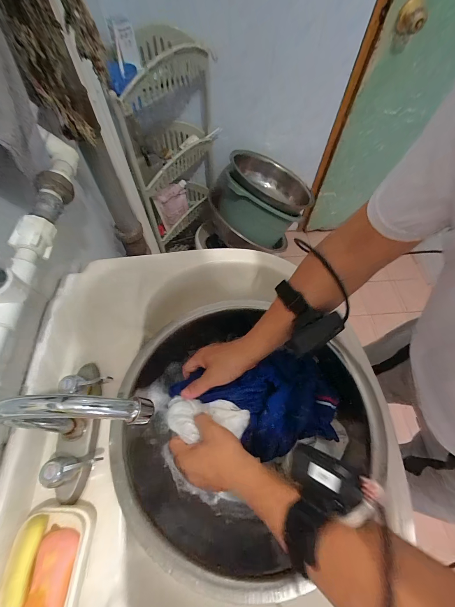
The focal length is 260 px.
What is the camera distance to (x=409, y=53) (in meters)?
0.902

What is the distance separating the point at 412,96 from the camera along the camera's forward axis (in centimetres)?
102.2

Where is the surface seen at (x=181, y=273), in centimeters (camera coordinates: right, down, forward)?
(-9.2, -6.0, 51.7)

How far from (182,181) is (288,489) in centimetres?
113.1

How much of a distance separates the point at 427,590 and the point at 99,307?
512mm

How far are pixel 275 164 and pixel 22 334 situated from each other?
1.213 m

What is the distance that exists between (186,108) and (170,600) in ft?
4.264

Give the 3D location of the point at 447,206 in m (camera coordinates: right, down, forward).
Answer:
(0.197, -0.087, 0.231)

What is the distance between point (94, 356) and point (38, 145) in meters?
0.327

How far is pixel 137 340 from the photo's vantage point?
1.639 feet

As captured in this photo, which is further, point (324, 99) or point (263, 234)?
point (324, 99)

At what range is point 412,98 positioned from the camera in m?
1.026

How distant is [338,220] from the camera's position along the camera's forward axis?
158.6 centimetres

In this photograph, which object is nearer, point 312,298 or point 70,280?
point 312,298

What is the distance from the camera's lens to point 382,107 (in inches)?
40.78

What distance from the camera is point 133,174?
2.721ft

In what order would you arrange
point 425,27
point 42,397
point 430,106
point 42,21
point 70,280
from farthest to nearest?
point 430,106 → point 425,27 → point 70,280 → point 42,21 → point 42,397

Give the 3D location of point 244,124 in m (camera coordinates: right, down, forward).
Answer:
(0.081, -0.834, 1.201)

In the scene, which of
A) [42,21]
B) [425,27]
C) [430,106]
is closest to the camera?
[42,21]

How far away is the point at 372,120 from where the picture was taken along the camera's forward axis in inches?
42.30

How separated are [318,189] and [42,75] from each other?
129.1 centimetres

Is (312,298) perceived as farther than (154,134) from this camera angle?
No

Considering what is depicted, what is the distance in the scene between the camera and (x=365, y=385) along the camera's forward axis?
1.310ft
